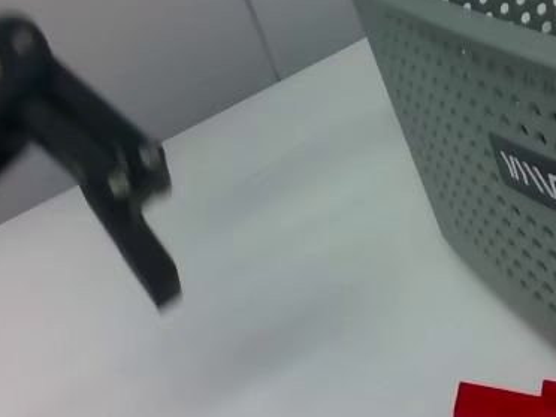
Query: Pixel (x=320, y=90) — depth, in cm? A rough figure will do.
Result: Roughly 67 centimeters.
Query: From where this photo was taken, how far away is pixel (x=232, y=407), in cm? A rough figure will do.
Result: Somewhere near 42 centimeters.
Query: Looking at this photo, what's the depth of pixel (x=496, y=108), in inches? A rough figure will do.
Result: The depth is 11 inches.
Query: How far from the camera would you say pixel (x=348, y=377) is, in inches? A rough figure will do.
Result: Approximately 16 inches.
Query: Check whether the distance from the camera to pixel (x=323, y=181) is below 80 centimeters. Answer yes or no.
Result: Yes.
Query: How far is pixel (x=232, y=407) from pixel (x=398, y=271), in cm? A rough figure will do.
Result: About 11 centimeters, straight-line.
